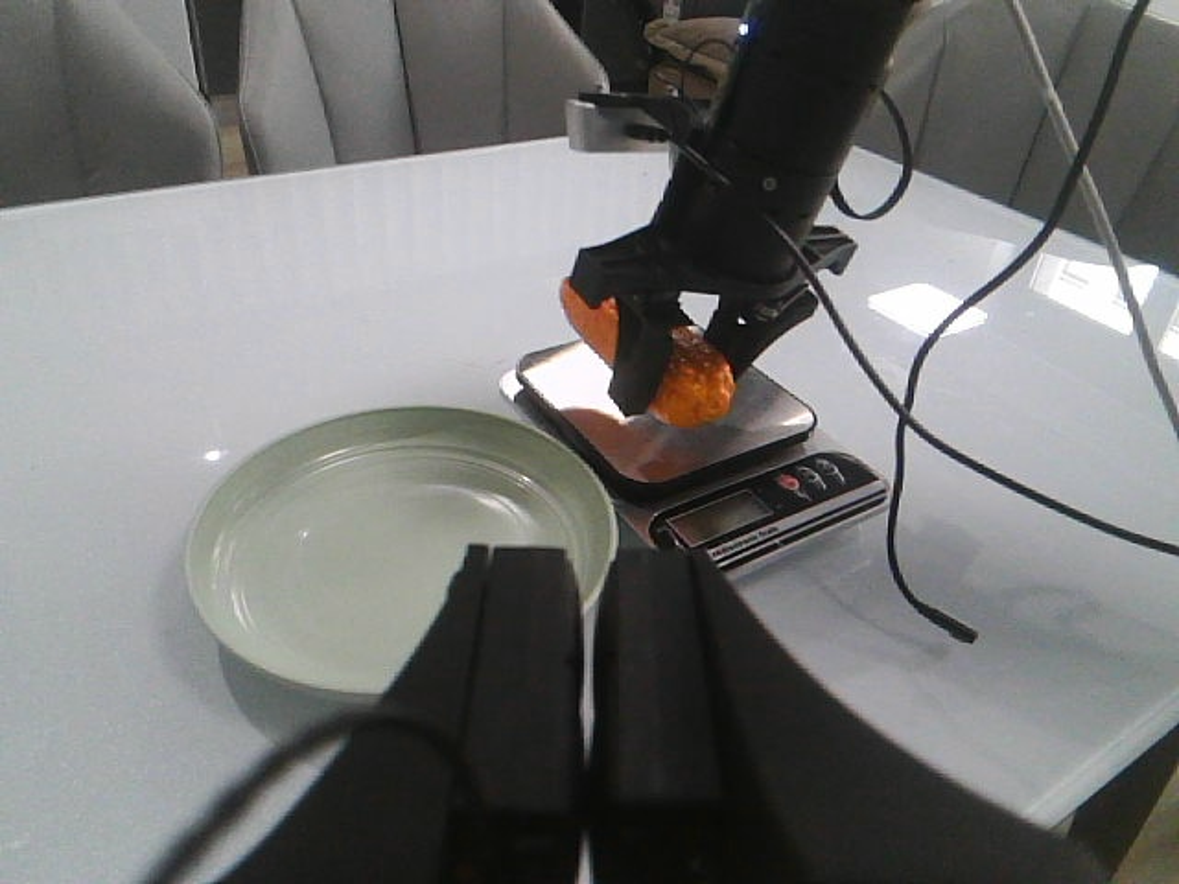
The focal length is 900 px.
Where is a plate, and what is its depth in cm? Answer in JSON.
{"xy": [325, 551], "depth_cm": 44.3}
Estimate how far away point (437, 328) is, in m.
0.65
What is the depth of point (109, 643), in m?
0.40
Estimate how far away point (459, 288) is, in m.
0.71
